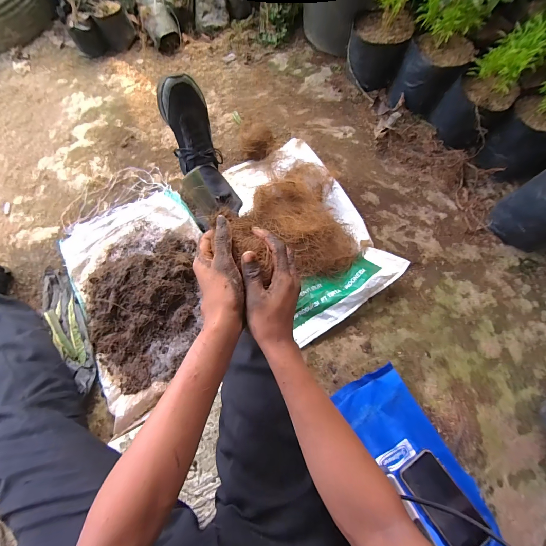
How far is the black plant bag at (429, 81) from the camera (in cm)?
69.7
